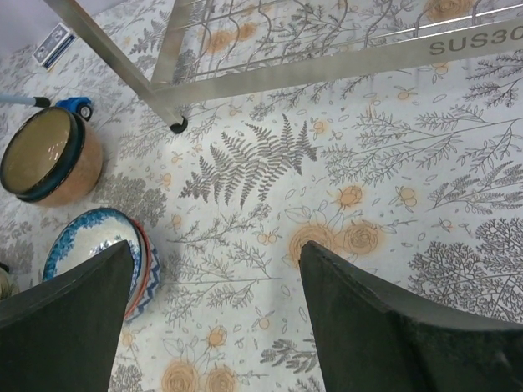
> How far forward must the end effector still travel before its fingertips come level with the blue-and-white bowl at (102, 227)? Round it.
5 inches
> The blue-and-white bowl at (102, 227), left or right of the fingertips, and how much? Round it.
Left by 5 inches
